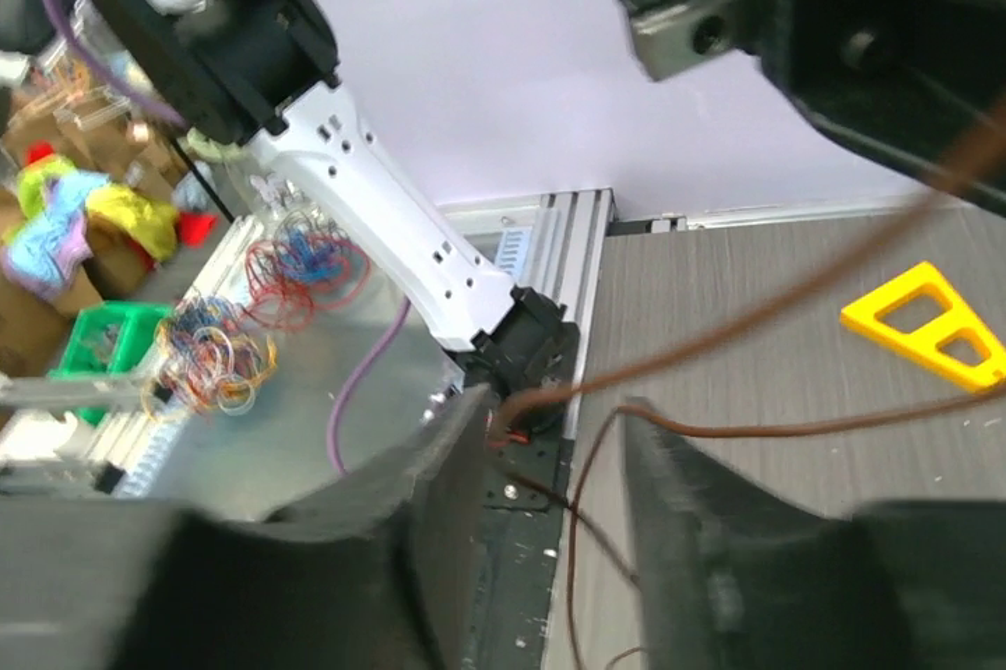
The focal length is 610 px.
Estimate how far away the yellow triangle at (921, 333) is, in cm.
51.7
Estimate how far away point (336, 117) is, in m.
0.373
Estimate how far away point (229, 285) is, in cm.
81.8
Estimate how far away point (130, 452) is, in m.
0.674
